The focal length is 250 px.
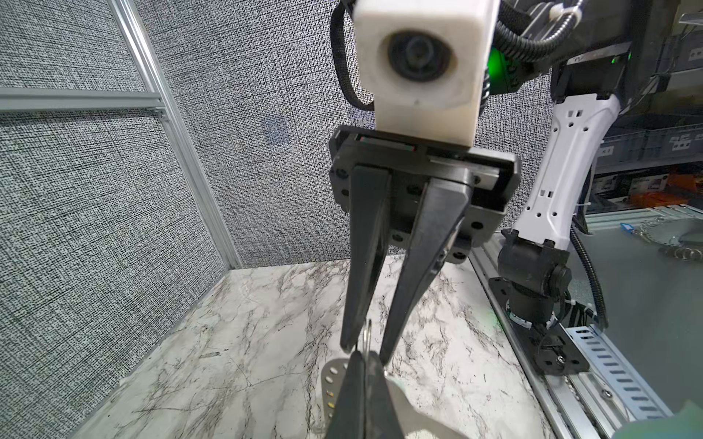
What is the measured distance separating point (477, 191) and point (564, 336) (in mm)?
398

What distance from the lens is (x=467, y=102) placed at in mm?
85

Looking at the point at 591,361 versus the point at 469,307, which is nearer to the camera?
the point at 591,361

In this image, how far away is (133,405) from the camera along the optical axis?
1.381 feet

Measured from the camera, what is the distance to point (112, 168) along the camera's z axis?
1.718ft

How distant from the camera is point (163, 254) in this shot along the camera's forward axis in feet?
2.02

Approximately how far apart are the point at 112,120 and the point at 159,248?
0.914 ft

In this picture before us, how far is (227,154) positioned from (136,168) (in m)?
0.20

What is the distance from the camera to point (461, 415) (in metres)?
0.33

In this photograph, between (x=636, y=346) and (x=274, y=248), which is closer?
(x=636, y=346)

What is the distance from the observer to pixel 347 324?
0.11 meters

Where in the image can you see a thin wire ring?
(367, 337)

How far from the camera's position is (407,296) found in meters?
0.10

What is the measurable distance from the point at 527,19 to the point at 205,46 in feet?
2.29

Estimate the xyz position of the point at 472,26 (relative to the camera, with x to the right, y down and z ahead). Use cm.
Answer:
(2.8, -4.7, 6.2)

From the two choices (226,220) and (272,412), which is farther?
(226,220)

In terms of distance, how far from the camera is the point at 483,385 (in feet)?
1.16

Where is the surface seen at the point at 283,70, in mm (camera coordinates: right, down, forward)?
(-189, -349, 589)
